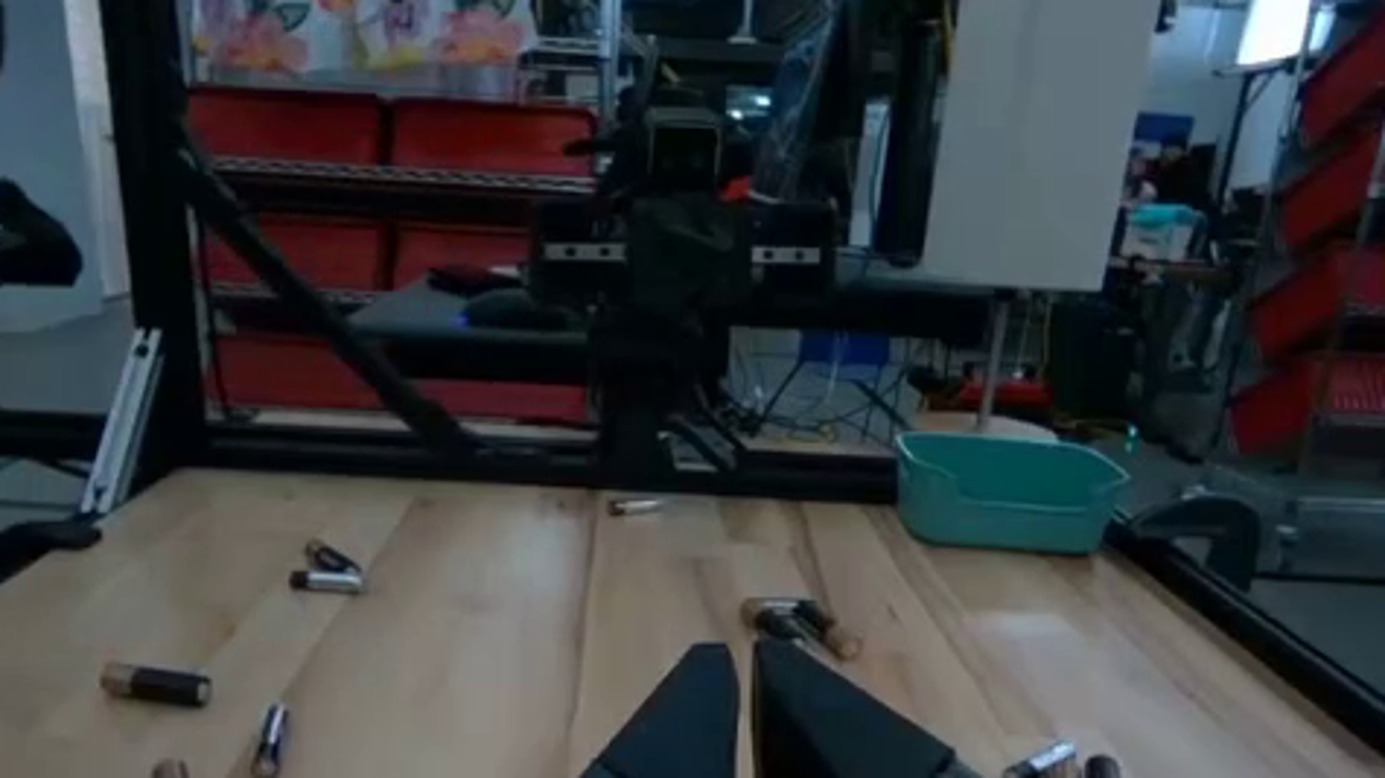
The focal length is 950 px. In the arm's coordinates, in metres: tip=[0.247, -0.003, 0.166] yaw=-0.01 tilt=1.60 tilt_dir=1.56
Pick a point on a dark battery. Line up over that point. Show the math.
Dark battery: at (1103, 770)
Spot straight below the gripper: below the picture
Offset right in the picture ~ 0.194 m
Offset up in the picture ~ 0.247 m
Picture right, in the arm's axes = (cos(yaw), sin(yaw)) = (cos(-0.01), sin(-0.01)) = (1.000, -0.010)
Picture up, in the arm's axes = (-sin(yaw), cos(yaw)) = (0.010, 1.000)
Move = offset right * picture right + offset up * picture up = 0.194 * (1.000, -0.010) + 0.247 * (0.010, 1.000) = (0.196, 0.245) m
Goal = tip + move = (0.247, -0.003) + (0.196, 0.245) = (0.443, 0.242) m
Distance to move = sqrt(0.196**2 + 0.245**2) = 0.314 m
Lined up already (within 0.02 m)? 0.314 >= 0.02, so no
